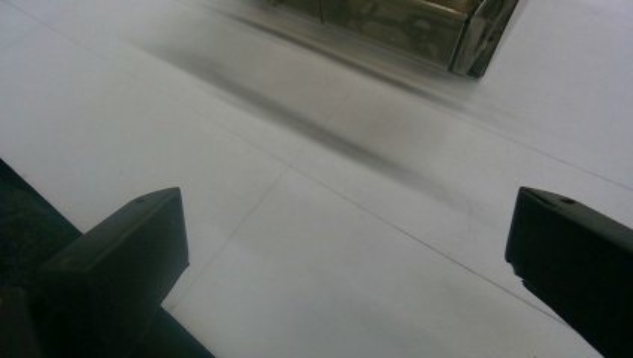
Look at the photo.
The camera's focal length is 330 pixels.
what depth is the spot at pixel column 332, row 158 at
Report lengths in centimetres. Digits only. 21.3
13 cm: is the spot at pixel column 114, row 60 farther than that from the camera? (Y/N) Y
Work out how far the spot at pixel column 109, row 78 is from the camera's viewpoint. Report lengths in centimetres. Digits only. 26.9
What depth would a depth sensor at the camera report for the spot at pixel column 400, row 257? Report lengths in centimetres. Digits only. 17.9
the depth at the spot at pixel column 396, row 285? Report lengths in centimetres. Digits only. 17.2
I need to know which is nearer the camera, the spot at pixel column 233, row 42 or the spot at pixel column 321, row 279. spot at pixel column 321, row 279
